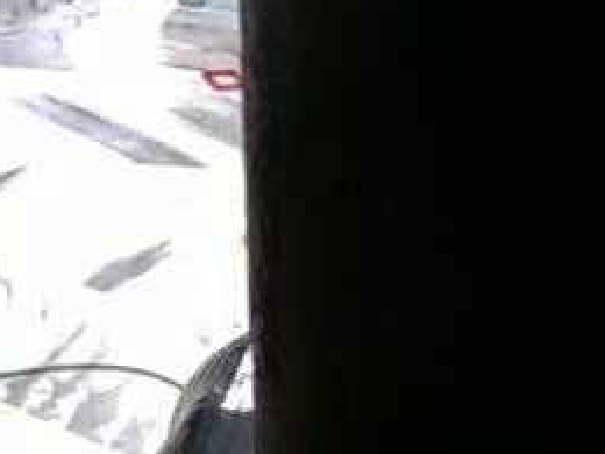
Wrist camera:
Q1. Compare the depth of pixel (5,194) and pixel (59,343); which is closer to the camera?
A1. pixel (59,343)

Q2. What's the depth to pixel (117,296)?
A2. 125.8 cm

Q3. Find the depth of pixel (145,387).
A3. 113.4 cm

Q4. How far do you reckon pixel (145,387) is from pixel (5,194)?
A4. 44.7 cm

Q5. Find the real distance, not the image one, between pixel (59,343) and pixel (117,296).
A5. 11.2 cm

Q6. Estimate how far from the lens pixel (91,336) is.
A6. 119.4 cm

